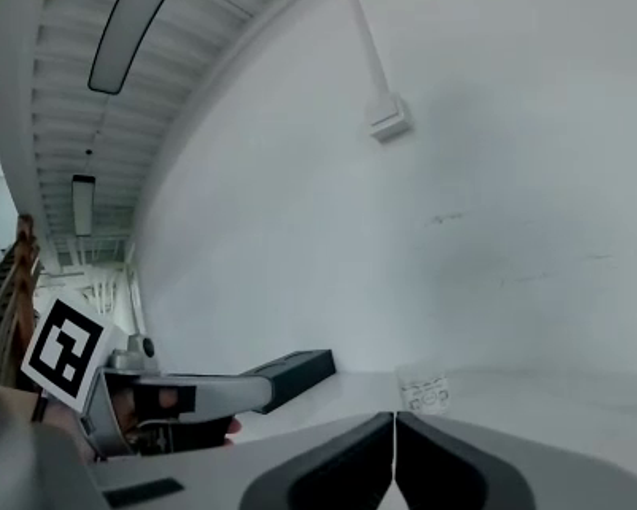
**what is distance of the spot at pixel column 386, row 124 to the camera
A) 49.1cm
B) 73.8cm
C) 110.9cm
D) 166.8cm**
A

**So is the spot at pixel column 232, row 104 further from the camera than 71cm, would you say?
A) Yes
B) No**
A

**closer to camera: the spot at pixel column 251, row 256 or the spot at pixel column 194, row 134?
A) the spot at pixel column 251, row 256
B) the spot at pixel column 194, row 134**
A

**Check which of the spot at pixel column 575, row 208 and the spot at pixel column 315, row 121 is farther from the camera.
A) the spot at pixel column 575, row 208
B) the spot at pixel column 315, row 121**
B

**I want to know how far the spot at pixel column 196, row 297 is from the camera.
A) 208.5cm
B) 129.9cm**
B

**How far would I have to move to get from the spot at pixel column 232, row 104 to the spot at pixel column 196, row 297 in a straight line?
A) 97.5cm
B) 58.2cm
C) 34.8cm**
A

